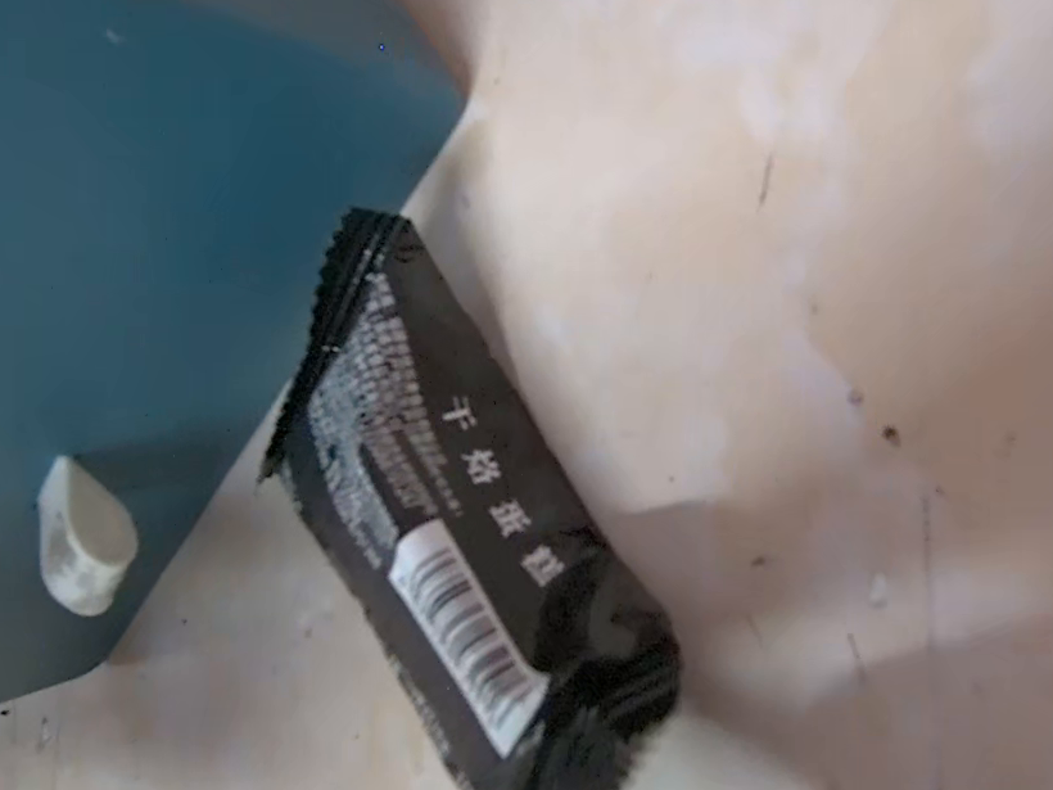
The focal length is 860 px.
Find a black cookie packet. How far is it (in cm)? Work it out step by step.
Pixel: (527, 639)
Edge pixels: (316, 306), (617, 789)
Size in the image = sqrt((617 - 316)^2 + (789 - 306)^2) = 569 px
Real size: about 7.7 cm
Distance = focal length * real size / size in the image = 860 * 7.7 / 569 = 11.6 cm
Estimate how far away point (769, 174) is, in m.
0.106
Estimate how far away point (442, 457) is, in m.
0.119
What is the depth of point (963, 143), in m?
0.093
